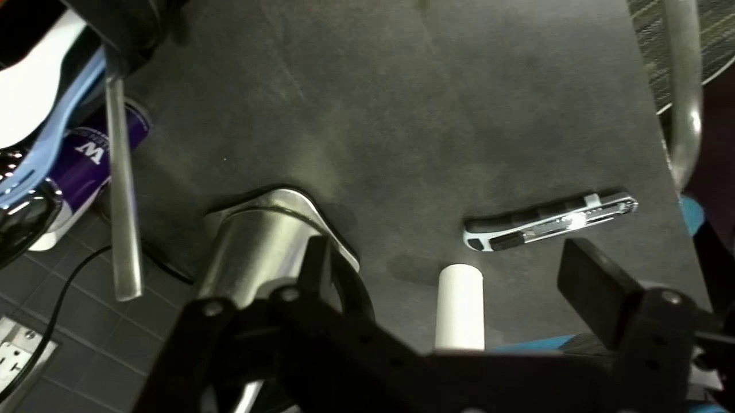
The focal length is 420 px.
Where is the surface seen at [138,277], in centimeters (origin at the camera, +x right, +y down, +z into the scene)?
(-10.8, 3.3, 19.8)

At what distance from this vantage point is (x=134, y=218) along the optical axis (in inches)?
8.08

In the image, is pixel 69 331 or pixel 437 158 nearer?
pixel 437 158

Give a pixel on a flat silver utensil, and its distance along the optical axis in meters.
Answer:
(123, 195), 0.204 meters

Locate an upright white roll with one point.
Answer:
(461, 310)

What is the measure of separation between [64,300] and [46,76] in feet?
1.23

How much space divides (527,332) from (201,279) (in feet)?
1.44

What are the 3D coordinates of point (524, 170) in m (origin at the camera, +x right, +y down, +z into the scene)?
(0.150, -0.035, 0.404)

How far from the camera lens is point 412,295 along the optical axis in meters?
0.57

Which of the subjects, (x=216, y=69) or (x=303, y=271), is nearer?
(x=303, y=271)

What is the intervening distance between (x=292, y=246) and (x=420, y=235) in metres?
0.15

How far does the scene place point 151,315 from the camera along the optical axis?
57.4 centimetres

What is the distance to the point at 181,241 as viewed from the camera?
56.8cm

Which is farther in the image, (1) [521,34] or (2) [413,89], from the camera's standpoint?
(2) [413,89]

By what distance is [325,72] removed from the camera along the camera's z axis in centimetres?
36.5

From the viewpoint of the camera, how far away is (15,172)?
23.6 centimetres

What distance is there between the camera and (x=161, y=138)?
1.478 feet

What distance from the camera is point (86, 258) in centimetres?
52.9

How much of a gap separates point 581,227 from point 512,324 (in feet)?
0.71
